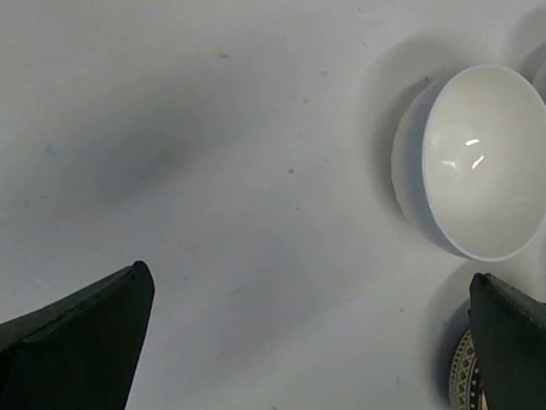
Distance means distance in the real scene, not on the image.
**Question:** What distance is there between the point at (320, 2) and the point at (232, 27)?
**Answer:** 6.1 centimetres

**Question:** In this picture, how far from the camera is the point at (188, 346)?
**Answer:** 30.7 centimetres

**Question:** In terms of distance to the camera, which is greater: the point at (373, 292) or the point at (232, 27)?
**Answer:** The point at (373, 292)

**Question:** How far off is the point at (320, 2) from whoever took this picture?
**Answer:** 33.7 centimetres

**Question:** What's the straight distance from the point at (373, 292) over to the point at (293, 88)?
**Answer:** 14.0 centimetres

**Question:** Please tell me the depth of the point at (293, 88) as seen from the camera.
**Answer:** 33.1 centimetres

